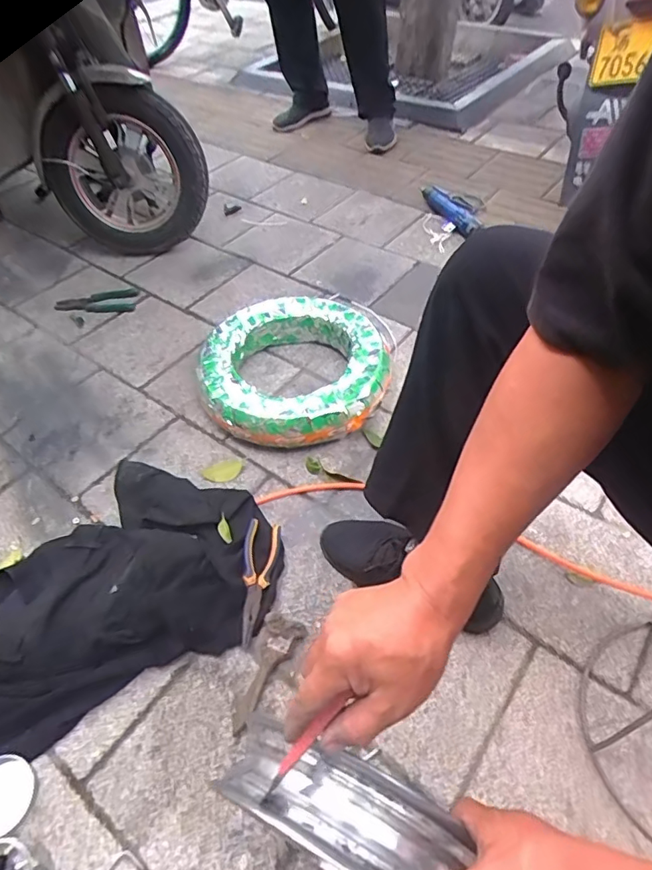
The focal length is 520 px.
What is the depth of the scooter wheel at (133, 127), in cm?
124.5
